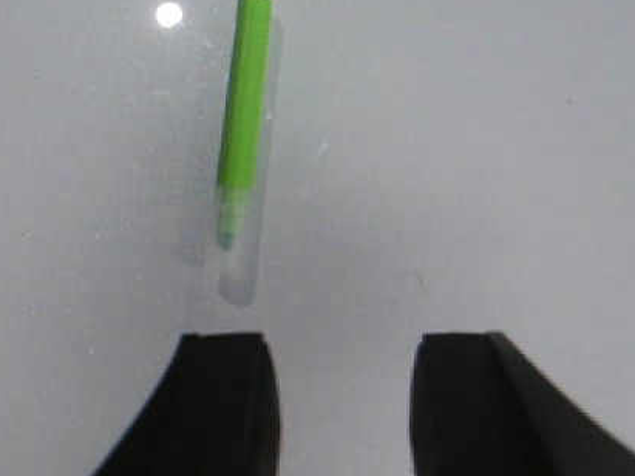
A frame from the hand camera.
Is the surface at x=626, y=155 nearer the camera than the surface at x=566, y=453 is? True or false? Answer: False
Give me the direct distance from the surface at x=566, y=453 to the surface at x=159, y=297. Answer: About 26.2cm, straight-line.
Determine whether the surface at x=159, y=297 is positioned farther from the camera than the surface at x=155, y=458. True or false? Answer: True
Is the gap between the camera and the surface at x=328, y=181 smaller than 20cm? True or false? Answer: False
